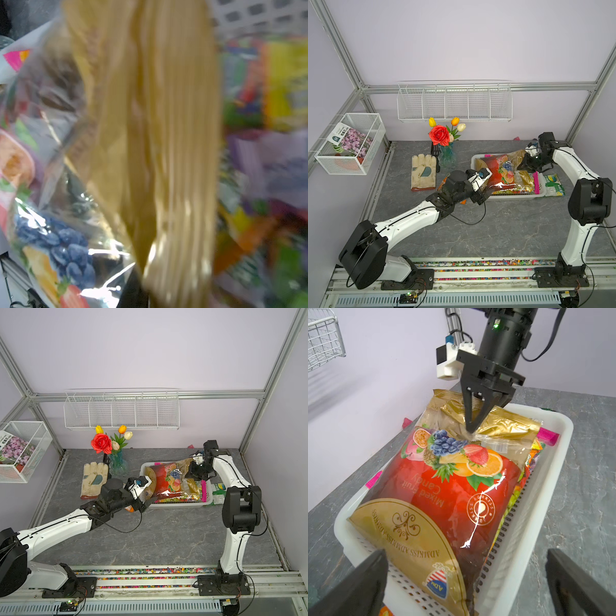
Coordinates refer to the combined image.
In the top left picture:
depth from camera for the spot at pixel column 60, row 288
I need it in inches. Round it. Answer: 4 in
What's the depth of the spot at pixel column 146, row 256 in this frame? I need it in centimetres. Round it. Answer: 8 cm
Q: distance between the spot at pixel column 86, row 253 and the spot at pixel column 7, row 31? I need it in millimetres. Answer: 420 mm
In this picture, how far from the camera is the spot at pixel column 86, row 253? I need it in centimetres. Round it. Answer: 10 cm
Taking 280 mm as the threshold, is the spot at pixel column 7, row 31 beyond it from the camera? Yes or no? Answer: Yes
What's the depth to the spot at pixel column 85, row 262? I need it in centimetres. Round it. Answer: 10 cm
